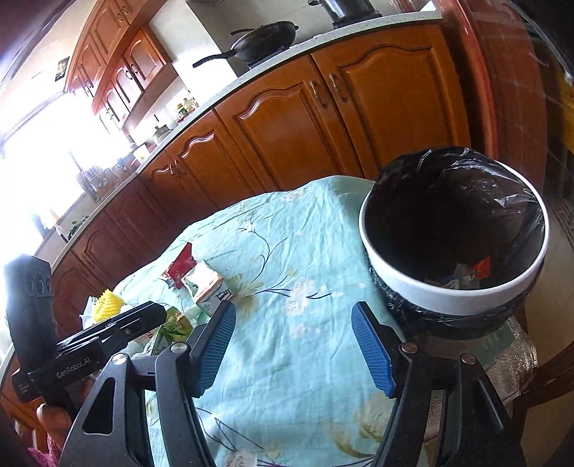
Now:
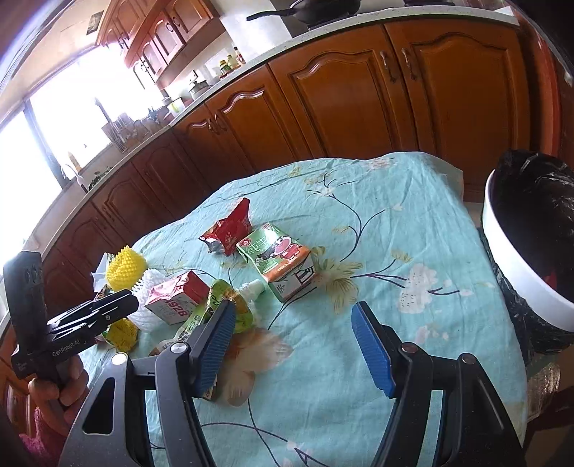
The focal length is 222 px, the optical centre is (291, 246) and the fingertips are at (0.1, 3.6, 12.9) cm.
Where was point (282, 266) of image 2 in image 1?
[204, 291]
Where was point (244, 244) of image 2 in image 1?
[186, 278]
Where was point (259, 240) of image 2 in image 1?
[195, 274]
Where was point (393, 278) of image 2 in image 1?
[281, 290]
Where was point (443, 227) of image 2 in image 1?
[329, 243]
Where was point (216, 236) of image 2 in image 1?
[169, 275]
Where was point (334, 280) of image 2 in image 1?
[244, 297]
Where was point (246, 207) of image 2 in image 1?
[189, 249]
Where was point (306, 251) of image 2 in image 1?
[220, 278]
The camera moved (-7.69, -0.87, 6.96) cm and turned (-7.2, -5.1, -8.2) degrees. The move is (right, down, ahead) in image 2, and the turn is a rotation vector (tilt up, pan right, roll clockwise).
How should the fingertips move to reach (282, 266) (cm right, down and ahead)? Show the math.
In image 1: (204, 291)
Lens distortion: too large to triangulate
Depth ~ 18.8 cm
Right of the camera = (x - centre x) * depth / focal length = (282 - 291) * 18.8 / 222 = -0.8 cm
Down from the camera = (y - centre y) * depth / focal length = (266 - 246) * 18.8 / 222 = 1.7 cm
From the fingertips = (right, down, depth) - fingertips = (-0.8, 1.7, 18.8) - (0.1, 3.6, 12.9) = (-0.9, -1.9, 5.9) cm
Between the fingers? no
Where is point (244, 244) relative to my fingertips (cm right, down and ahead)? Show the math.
In image 1: (186, 278)
Lens distortion: too large to triangulate
Depth ~ 23.7 cm
Right of the camera ~ -5.2 cm
Down from the camera ~ -0.3 cm
From the fingertips = (right, down, depth) - fingertips = (-5.2, -0.3, 23.7) - (0.1, 3.6, 12.9) = (-5.3, -3.9, 10.8) cm
Between the fingers? no
